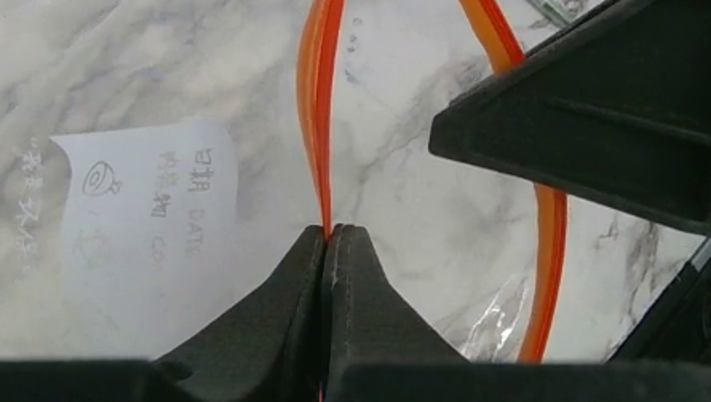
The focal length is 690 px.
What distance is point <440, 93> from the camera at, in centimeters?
43.1

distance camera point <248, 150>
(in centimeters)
37.2

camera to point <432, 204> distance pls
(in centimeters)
41.8

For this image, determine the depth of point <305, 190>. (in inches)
15.1

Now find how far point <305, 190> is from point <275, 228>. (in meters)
0.028

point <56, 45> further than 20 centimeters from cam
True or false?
true

